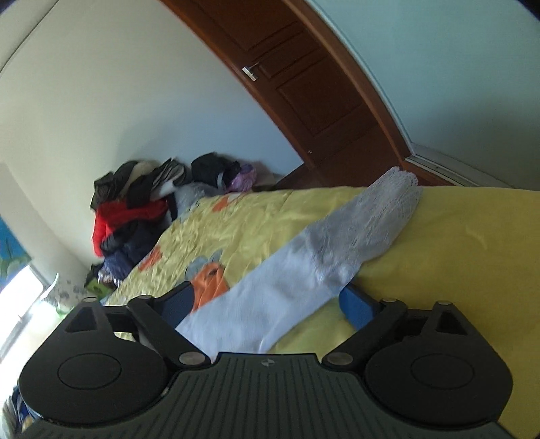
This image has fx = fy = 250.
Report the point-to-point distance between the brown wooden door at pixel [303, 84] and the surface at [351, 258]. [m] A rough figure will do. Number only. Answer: 1.9
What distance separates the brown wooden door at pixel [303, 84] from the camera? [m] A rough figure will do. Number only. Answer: 1.7
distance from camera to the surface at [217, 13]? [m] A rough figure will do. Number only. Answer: 1.4
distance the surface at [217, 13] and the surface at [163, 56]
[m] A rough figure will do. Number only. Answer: 0.6
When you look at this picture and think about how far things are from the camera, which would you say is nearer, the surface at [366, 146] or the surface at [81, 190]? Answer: surface at [366, 146]
